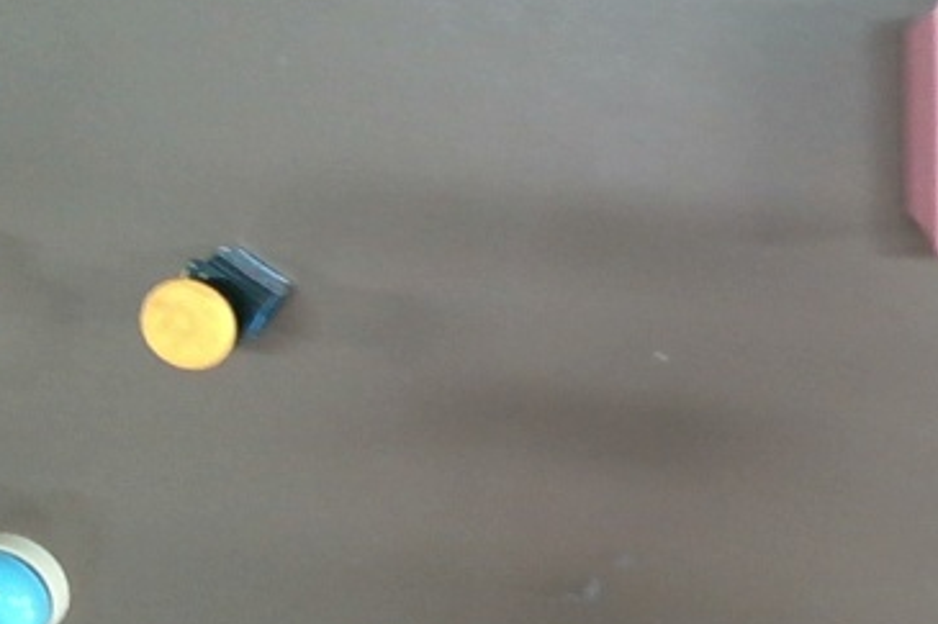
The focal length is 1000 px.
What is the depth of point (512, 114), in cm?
46.8
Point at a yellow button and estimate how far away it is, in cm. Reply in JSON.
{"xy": [191, 327], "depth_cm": 41.7}
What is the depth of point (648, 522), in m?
0.52
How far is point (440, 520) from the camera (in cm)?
52.2
